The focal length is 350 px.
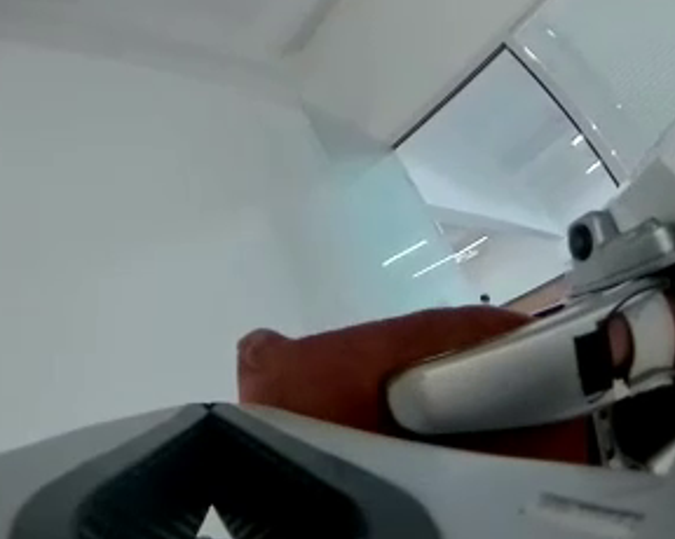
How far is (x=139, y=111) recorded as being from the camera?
1058 millimetres

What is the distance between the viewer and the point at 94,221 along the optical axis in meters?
0.78

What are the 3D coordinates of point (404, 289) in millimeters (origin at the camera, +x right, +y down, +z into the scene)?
(296, 88, 1664)

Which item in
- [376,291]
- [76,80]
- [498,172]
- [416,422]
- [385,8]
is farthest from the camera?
[498,172]

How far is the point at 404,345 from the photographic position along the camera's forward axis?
153 mm

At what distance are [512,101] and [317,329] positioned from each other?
185.2cm

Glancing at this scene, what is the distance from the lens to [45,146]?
743mm

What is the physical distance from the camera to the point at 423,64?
184.6 centimetres

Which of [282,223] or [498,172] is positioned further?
[498,172]

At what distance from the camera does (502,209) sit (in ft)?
11.79

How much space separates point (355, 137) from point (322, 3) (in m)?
1.00

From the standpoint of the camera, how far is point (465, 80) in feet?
5.88

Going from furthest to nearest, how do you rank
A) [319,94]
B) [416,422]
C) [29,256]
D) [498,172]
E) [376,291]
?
[498,172], [319,94], [376,291], [29,256], [416,422]

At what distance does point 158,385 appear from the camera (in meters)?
0.75

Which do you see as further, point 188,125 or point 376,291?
point 376,291

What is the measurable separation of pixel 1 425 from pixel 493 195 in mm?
3605

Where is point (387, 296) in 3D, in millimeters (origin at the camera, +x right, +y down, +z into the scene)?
(210, 112, 1557)

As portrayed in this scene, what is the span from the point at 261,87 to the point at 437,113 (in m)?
0.99

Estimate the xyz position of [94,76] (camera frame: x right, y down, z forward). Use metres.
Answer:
(-0.846, -0.737, 0.978)

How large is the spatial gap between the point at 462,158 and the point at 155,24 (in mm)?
2143

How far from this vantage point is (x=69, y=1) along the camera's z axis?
3.708ft

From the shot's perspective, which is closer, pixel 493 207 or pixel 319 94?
pixel 319 94

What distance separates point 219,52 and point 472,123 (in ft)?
5.13
